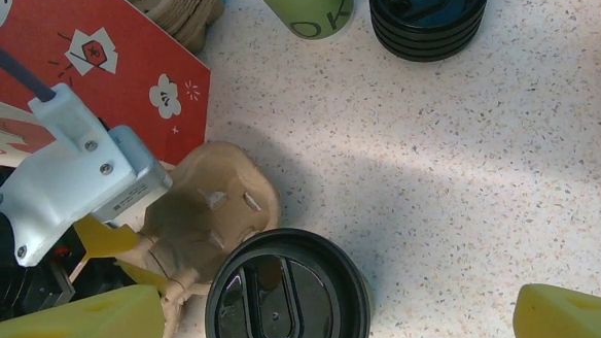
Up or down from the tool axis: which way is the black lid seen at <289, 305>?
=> Move the gripper down.
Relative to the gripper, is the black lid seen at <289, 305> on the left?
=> yes
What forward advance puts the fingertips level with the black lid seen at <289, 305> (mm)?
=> The black lid seen at <289, 305>: 76 mm.
